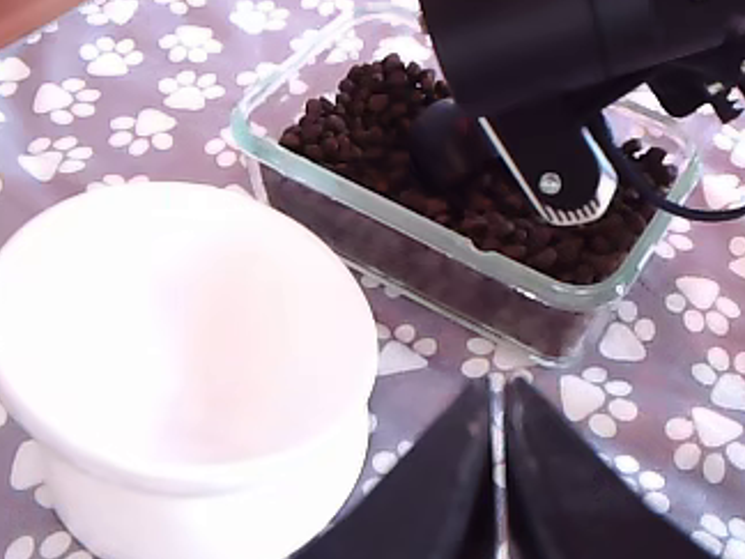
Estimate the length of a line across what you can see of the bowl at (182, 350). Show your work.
True span ≈ 12.2 cm
Edges: (39, 446), (357, 290)
Span in the image = √((357 − 39)² + (446 − 290)²) = 354 px
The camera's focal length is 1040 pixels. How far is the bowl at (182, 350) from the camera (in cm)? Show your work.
Depth = focal length × true span / span in the image = 1040 × 12.2 / 354 = 35.8 cm
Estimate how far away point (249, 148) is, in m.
0.432
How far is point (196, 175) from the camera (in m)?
0.501
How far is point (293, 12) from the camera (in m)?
0.597
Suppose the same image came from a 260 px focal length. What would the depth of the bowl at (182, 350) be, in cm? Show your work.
Depth = focal length × true span / span in the image = 260 × 12.2 / 354 = 9.0 cm
